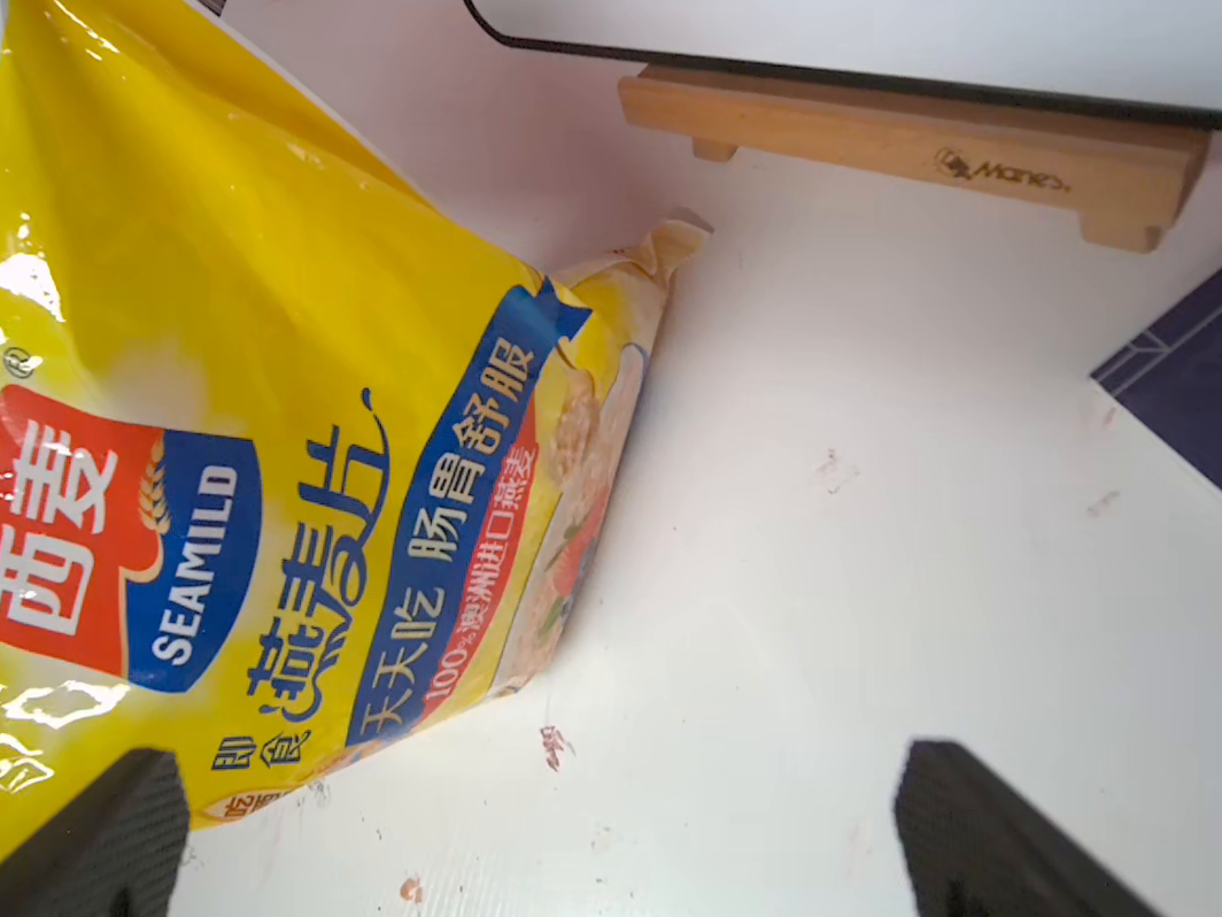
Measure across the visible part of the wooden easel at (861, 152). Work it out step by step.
Real span ≈ 18.2 cm
Edge pixels: (636, 125), (1188, 193)
Apparent span = √((1188 − 636)² + (193 − 125)²) = 556 px
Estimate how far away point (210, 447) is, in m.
0.19
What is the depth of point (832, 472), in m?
0.28
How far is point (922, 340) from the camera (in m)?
0.28
